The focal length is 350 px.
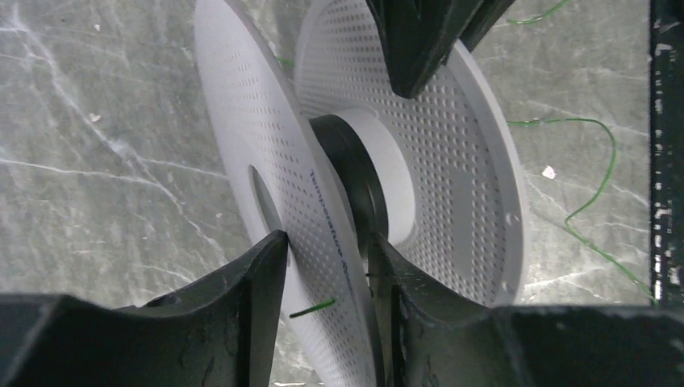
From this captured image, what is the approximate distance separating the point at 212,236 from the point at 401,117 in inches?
8.72

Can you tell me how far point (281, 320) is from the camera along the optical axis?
31.1 cm

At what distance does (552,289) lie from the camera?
0.282 meters

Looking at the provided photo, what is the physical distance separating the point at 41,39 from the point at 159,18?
11.2 centimetres

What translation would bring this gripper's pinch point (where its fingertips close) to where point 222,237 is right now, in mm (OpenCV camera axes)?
(-99, 19, 158)

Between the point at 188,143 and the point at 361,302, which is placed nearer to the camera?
the point at 361,302

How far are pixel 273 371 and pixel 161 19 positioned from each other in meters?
0.323

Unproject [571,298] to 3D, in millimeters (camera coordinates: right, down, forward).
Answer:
(188, 84, 281)

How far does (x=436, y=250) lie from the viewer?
158mm

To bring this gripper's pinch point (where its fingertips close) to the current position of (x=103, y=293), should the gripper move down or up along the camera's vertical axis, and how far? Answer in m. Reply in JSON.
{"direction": "down", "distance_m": 0.075}

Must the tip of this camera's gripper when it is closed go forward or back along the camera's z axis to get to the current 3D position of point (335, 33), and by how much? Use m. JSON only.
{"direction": "forward", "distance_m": 0.028}

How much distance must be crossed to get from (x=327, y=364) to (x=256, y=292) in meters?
0.063

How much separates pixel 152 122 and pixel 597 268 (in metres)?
0.390

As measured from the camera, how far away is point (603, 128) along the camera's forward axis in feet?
0.865

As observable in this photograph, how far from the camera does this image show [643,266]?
272 millimetres

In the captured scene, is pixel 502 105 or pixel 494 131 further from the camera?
pixel 502 105

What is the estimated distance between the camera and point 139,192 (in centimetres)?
31.1

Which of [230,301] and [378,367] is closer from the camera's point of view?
[230,301]

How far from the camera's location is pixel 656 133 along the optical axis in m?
0.259

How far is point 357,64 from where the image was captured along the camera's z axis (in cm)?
16.9

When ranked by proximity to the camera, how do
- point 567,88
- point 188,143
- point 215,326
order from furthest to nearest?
point 188,143 → point 567,88 → point 215,326

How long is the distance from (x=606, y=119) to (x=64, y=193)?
1.524 ft

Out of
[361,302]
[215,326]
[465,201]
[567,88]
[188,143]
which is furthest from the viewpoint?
[188,143]

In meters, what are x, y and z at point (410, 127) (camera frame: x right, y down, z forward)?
(0.030, -0.029, 0.149)

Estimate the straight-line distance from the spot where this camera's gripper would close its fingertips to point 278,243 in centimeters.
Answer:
2.3

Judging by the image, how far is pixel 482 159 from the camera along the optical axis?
11.8cm

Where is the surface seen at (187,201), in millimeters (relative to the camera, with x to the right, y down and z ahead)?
(-136, 6, 307)
